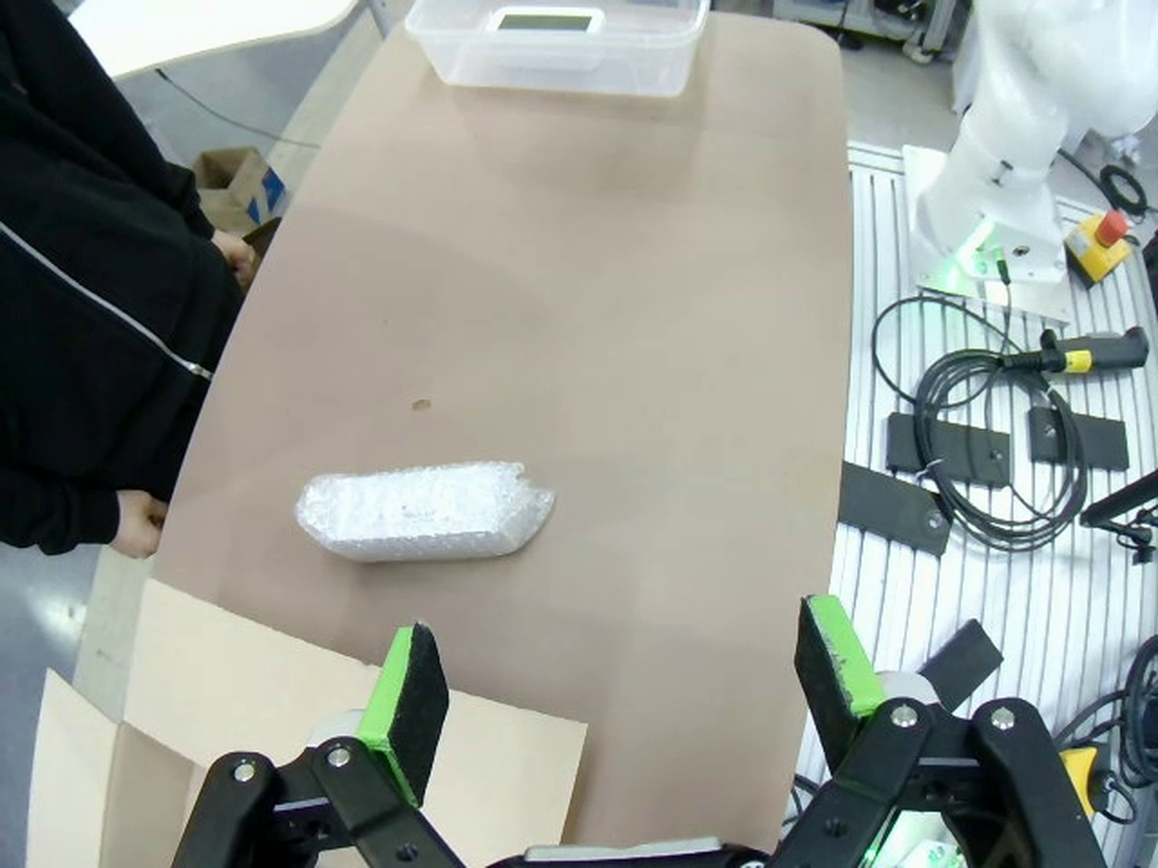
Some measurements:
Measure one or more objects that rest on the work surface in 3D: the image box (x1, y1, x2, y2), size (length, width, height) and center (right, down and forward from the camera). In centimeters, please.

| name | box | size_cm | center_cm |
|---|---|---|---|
| bubble wrapped package | [297, 463, 554, 562] | [17.8, 5.9, 8.2] | [-11.1, 6.5, 47.9] |

